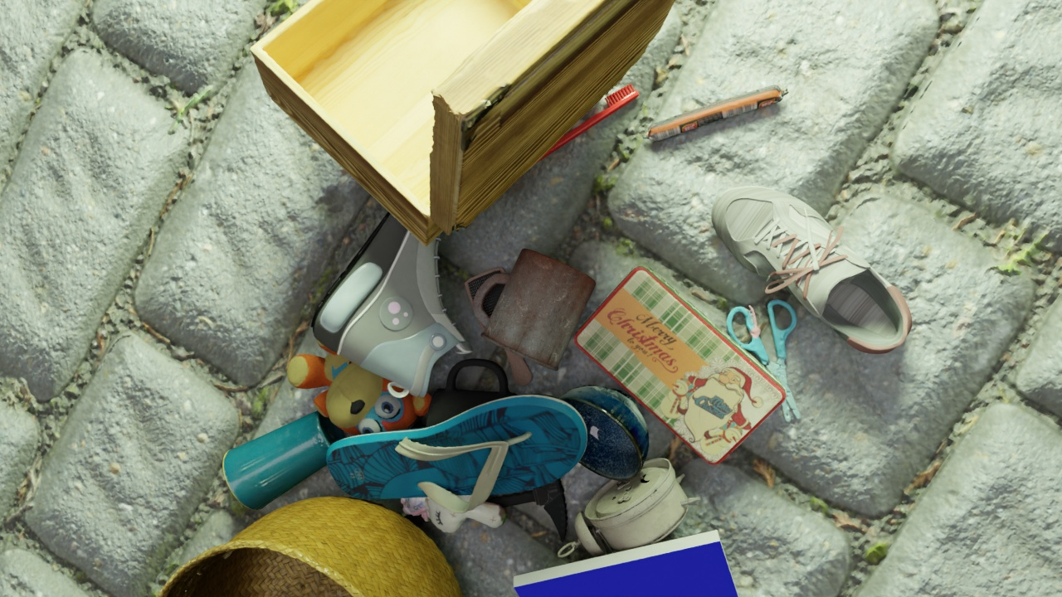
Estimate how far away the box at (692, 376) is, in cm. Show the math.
Edge pixels: (605, 299), (754, 430)
Real span parallel to the image plane ≈ 20.9 cm
Span in pixels = √((754 - 605)² + (430 - 299)²) = 198 px
Focal length ≈ 760 px
Distance from the camera = focal length × real span / span in pixels = 760 × 20.9 / 198 = 80.2 cm
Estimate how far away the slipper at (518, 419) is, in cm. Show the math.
Edge pixels: (340, 488), (586, 427)
Real span parallel to the image plane ≈ 25.8 cm
Span in pixels = √((586 - 340)² + (488 - 427)²) = 253 px
Distance from the camera = focal length × real span / span in pixels = 760 × 25.8 / 253 = 77.5 cm
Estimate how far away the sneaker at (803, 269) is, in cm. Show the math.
Edge pixels: (718, 198), (906, 337)
Real span parallel to the image plane ≈ 23.2 cm
Span in pixels = √((906 - 718)² + (337 - 198)²) = 234 px
Distance from the camera = focal length × real span / span in pixels = 760 × 23.2 / 234 = 75.4 cm
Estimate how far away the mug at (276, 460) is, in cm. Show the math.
Edge pixels: (229, 489), (330, 422)
Real span parallel to the image plane ≈ 14.0 cm
Span in pixels = √((330 - 229)² + (489 - 422)²) = 121 px
Distance from the camera = focal length × real span / span in pixels = 760 × 14.0 / 121 = 87.9 cm
